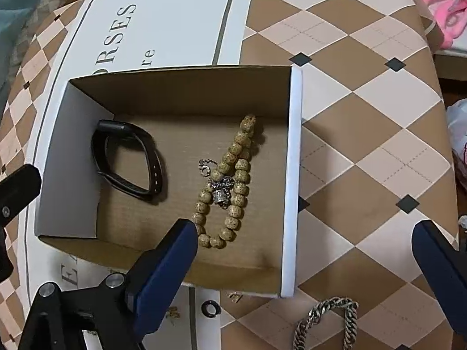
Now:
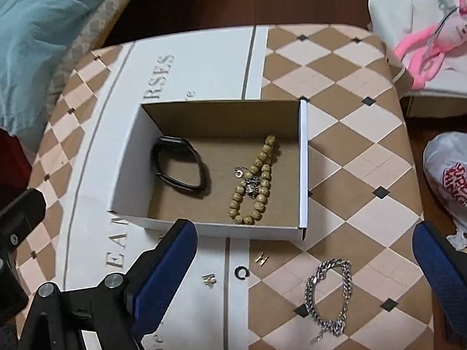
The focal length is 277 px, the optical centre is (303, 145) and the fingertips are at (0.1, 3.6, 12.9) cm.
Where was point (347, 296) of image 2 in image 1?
[349, 345]
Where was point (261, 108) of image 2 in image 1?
[237, 78]
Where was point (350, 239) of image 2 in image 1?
[359, 271]
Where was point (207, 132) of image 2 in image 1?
[167, 109]
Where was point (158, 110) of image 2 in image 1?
[97, 85]
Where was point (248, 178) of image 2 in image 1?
[216, 180]
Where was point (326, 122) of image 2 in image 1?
[333, 93]
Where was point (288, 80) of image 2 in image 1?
[281, 30]
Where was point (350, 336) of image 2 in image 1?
out of view
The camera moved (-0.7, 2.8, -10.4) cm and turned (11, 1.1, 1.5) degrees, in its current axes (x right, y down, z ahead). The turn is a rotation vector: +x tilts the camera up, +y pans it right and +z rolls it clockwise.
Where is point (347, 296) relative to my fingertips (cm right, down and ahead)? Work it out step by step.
Match in image 1: (349, 345)
Lens distortion: too large to triangulate
Estimated depth ≈ 23.6 cm
Right of the camera ≈ 4.3 cm
Down from the camera ≈ 14.6 cm
Offset = (right, down, depth) − fingertips = (4.3, 14.6, 23.6) − (0.1, 3.6, 12.9) = (4.2, 11.0, 10.7) cm
Is that point where the fingertips would close? no
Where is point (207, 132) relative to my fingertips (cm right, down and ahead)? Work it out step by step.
Match in image 1: (167, 109)
Lens distortion: too large to triangulate
Estimated depth ≈ 30.4 cm
Right of the camera ≈ -11.1 cm
Down from the camera ≈ -1.5 cm
Offset = (right, down, depth) − fingertips = (-11.1, -1.5, 30.4) − (0.1, 3.6, 12.9) = (-11.2, -5.1, 17.5) cm
Is that point where the fingertips would close? no
